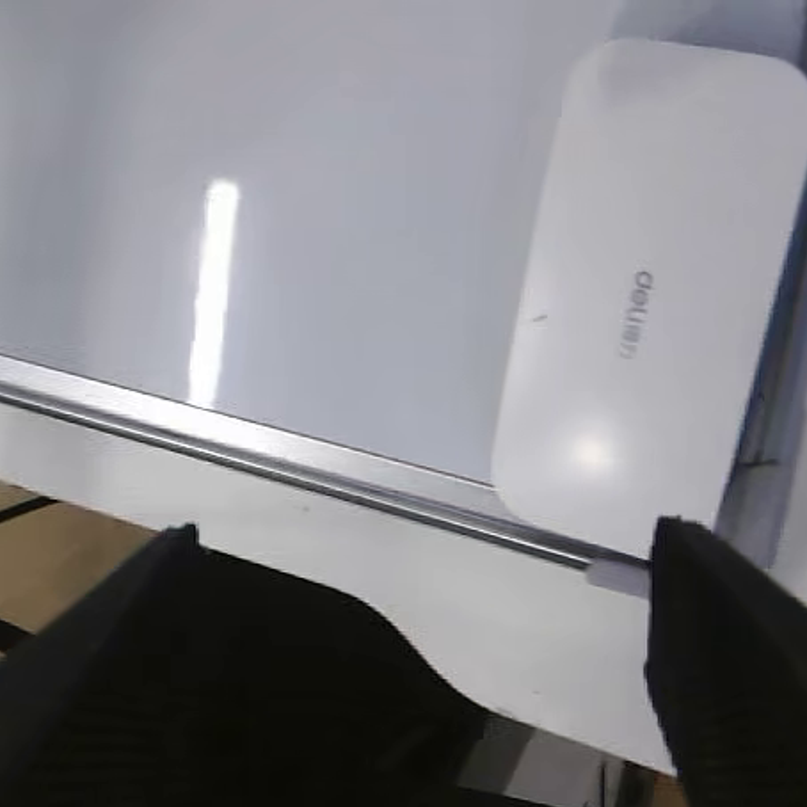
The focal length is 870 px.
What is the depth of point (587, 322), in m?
0.230
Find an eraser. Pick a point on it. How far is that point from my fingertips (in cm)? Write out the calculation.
Where the fingertips would meet: pixel (422, 576), depth: about 12.1 cm
Eraser: pixel (649, 303), depth: about 22.4 cm
Forward = object depth - fingertip depth = 22.4 - 12.1 = 10.3 cm
Right of the fingertips: about 5.7 cm
Down from the fingertips: about -4.9 cm
Straight-line distance = sqrt(forward^2 + right^2 + down^2) = sqrt(10.3^2 + 5.7^2 + (-4.9)^2) = 12.8 cm
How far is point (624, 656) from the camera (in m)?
0.286
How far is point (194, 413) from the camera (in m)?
0.312
